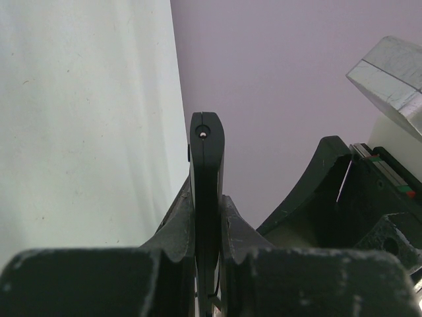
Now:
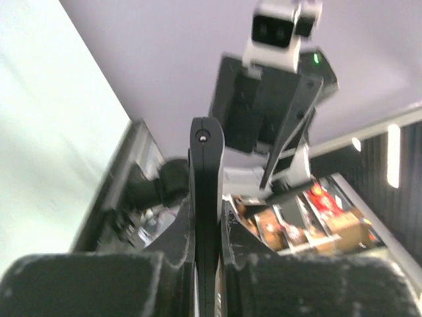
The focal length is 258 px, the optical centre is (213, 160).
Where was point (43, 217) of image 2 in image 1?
hidden
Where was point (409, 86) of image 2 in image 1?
out of view
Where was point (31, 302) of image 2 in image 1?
on the gripper
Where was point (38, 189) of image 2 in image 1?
[111, 224]
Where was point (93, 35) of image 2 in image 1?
[188, 89]
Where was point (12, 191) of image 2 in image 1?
[92, 220]
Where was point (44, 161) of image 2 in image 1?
[124, 194]
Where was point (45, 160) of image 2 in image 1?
[126, 193]
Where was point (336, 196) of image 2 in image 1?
out of view
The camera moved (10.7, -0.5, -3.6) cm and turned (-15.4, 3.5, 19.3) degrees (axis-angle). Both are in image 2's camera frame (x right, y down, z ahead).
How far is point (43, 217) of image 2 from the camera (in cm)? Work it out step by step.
Match in image 1: hidden, so can't triangulate
Depth by eye ≈ 30.6 cm
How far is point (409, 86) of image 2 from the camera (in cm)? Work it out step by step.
Match in image 1: out of view, so can't triangulate
Depth by eye ≈ 79.6 cm
